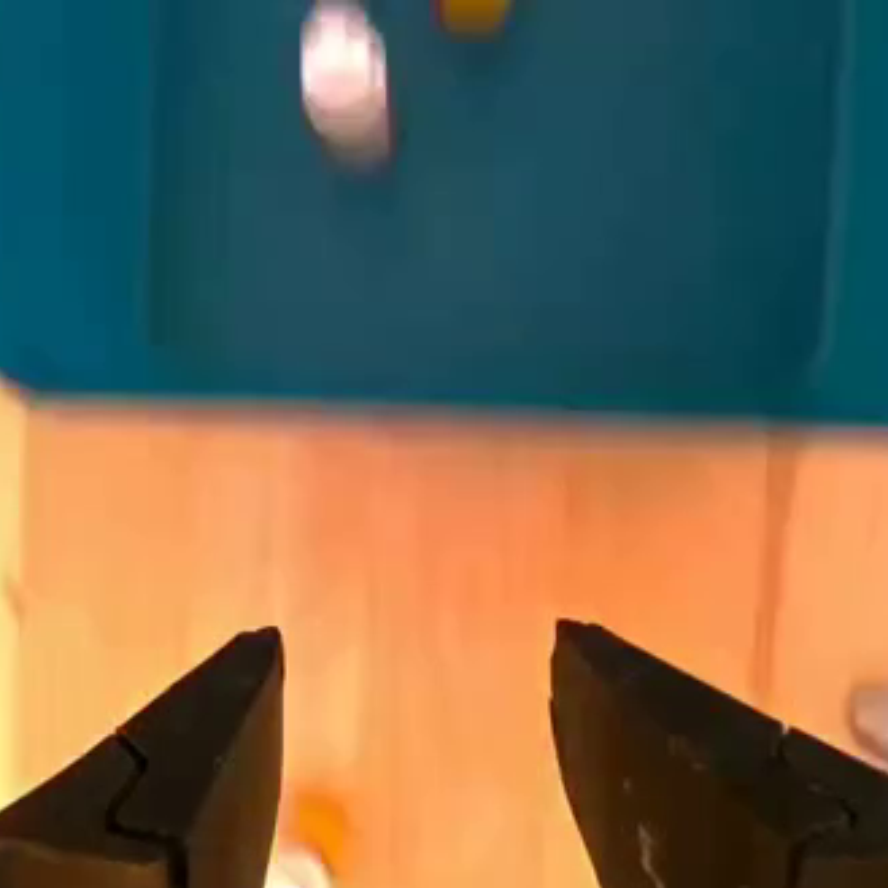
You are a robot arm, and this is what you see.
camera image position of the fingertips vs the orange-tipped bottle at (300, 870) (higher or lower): Higher.
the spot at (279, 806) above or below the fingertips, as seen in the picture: Below.
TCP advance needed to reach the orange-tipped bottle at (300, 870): 8.1 centimetres.
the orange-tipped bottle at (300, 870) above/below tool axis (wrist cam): Down by 11.2 centimetres.
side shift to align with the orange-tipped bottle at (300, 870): Left by 1.8 centimetres.
